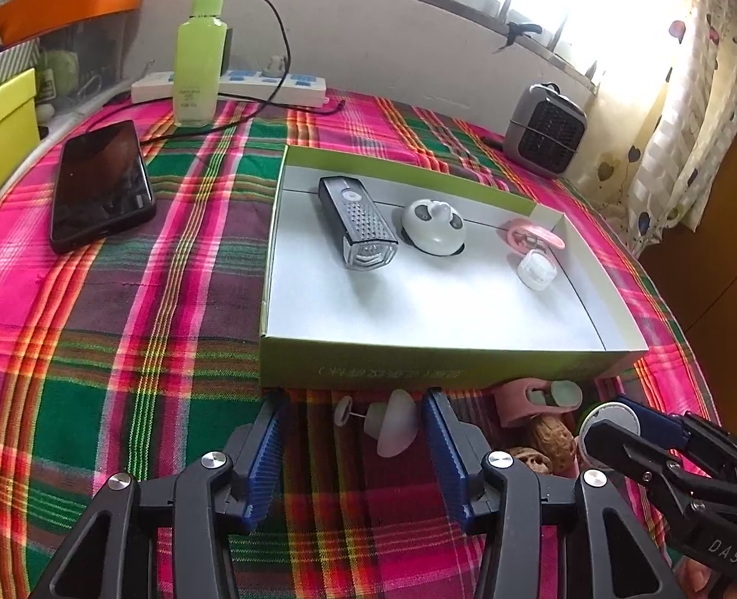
[request] Can you estimate how far the point at (343, 519) is from the point at (540, 111) (mm)?
[reply] ~498 mm
[request] Can you estimate how far the point at (464, 515) is from the point at (602, 389) (mm)?
[reply] ~180 mm
[request] Can you estimate how far the point at (435, 176) is from the point at (481, 241) (mm)?
[reply] ~60 mm
[request] Between the point at (343, 519) and the point at (481, 241), how much farther out is the latter (mm)?
[reply] ~139 mm
[request] What's the depth of the point at (602, 389) in this frame (mm)?
[reply] ~179 mm
[request] Distance of the point at (464, 515) from the lens (mm)?
[reply] ~62 mm
[request] Which is nearer to us in this shot, the point at (435, 176) or the point at (557, 458)?
[reply] the point at (557, 458)
